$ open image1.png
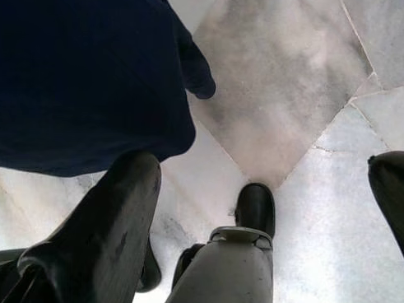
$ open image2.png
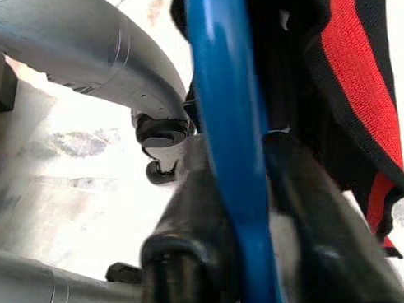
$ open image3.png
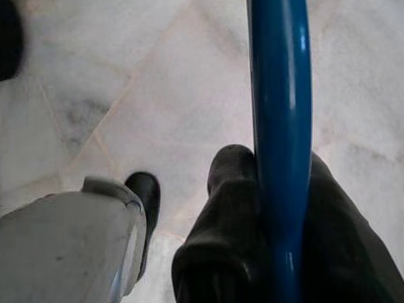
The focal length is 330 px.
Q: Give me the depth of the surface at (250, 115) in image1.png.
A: 602 mm
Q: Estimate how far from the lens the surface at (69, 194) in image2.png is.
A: 834 mm
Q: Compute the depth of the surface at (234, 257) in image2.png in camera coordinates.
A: 63 mm
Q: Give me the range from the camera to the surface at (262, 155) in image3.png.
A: 62 mm
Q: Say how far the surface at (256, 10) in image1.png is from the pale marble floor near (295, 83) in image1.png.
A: 153 mm
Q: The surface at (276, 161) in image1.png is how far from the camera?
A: 595 mm
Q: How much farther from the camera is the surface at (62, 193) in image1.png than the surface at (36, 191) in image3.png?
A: 101 mm
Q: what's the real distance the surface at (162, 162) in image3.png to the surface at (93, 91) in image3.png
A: 179 mm
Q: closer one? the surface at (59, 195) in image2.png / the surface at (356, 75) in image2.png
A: the surface at (356, 75) in image2.png
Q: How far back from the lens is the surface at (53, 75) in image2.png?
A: 290 mm
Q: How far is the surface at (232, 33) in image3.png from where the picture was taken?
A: 615 mm
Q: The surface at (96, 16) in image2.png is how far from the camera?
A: 272 mm
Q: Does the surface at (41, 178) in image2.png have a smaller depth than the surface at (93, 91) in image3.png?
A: no
